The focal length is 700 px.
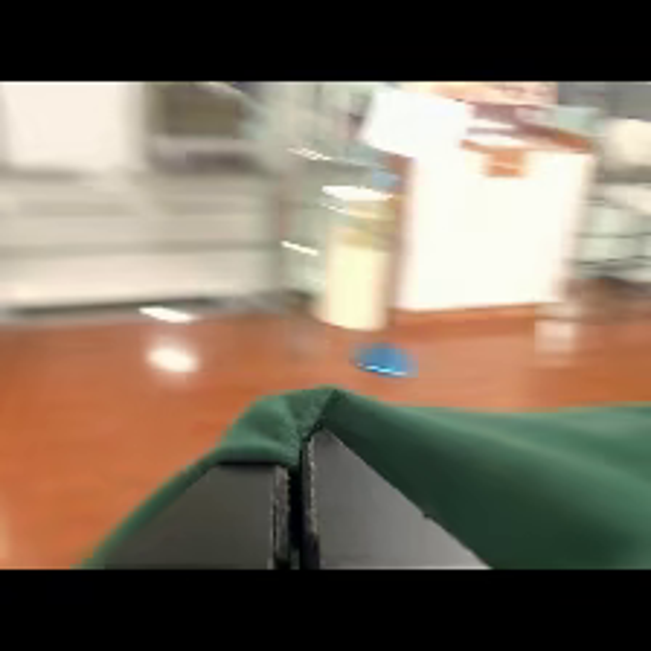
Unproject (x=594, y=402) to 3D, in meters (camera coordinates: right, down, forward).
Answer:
(0.600, 0.136, 1.440)

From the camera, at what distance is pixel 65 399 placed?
4.144 feet

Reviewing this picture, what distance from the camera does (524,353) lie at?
1.613 metres

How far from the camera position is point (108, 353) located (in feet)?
4.680

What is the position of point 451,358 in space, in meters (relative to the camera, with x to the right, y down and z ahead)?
(0.332, 0.049, 1.562)

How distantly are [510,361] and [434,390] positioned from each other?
0.248 meters

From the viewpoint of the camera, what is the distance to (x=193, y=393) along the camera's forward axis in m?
1.318

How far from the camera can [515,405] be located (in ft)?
4.610

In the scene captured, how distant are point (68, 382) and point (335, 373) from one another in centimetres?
52.5

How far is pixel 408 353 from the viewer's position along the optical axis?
156.1cm

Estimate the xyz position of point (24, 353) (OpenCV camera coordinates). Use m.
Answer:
(-0.557, 0.033, 1.395)

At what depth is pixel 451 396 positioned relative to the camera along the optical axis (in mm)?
1414

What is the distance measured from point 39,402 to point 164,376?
23.7cm

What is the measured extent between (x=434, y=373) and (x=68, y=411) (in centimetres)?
74.5

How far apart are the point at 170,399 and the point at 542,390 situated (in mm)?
768

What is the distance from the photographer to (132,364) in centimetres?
139.5

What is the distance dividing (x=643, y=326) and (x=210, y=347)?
1122 millimetres

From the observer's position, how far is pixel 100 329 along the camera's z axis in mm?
1512
